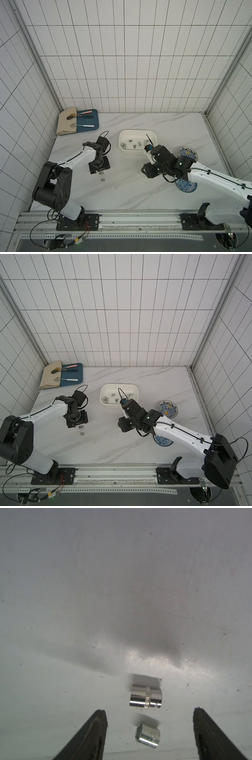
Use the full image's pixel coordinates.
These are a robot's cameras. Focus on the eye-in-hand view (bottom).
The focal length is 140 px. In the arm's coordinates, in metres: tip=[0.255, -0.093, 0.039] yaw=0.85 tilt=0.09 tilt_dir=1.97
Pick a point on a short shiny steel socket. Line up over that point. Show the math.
Short shiny steel socket: pixel (148, 734)
Spot straight below the gripper: (142, 686)
Offset right in the image: about 0.004 m
Offset up in the image: about -0.052 m
Image right, in the arm's axes = (cos(yaw), sin(yaw)) = (cos(0.85), sin(0.85)) = (0.660, 0.751)
Image up, in the arm's axes = (-sin(yaw), cos(yaw)) = (-0.751, 0.660)
Move = offset right * image right + offset up * image up = 0.004 * (0.660, 0.751) + (-0.052) * (-0.751, 0.660) = (0.042, -0.031) m
New position = tip + move = (0.255, -0.093) + (0.042, -0.031) = (0.297, -0.124) m
Length of the move = sqrt(0.042^2 + (-0.031)^2) = 0.052 m
Lined up before the move (within 0.02 m)? 0.052 >= 0.02, so no
